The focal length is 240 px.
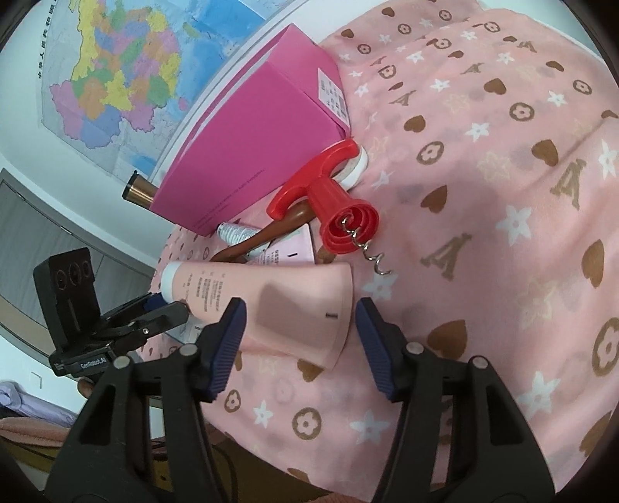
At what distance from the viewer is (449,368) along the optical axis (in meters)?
0.06

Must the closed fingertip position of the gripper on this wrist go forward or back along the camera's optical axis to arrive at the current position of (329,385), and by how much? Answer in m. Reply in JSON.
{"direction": "back", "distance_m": 0.020}

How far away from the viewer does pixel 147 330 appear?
0.14m

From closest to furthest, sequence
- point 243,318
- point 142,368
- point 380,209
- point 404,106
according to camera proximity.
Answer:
point 142,368 → point 243,318 → point 380,209 → point 404,106

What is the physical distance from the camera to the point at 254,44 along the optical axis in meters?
0.31

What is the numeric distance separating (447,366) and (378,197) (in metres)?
0.11

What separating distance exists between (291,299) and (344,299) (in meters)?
0.03

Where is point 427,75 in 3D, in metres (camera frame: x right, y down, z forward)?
(0.119, -0.155, 0.156)

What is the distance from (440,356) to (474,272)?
3.9 centimetres

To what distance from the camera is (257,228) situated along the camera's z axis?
0.25m

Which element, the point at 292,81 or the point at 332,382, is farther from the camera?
the point at 292,81

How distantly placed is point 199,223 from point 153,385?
30.4 centimetres

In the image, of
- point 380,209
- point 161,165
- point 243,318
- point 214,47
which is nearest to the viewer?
point 243,318

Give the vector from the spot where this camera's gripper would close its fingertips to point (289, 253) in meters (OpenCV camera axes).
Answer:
(-0.009, -0.029, 0.046)

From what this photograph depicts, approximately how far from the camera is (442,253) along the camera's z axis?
10.0 centimetres

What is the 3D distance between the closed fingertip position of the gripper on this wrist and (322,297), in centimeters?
1.3

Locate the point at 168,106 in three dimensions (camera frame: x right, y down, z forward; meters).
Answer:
(-0.310, -0.322, 0.433)

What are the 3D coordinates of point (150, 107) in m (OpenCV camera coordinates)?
(-0.367, -0.334, 0.429)

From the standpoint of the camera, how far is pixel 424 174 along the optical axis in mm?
126

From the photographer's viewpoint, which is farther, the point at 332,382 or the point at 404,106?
the point at 404,106

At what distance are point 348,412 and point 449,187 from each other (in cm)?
12.9

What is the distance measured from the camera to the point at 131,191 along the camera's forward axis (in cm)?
51.4

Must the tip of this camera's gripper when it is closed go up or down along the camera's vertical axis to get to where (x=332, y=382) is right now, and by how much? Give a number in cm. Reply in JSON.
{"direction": "down", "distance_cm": 3.7}

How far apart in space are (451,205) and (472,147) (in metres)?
0.04

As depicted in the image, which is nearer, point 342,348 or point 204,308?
point 342,348

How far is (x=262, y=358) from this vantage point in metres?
0.15

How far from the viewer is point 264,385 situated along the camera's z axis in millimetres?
141
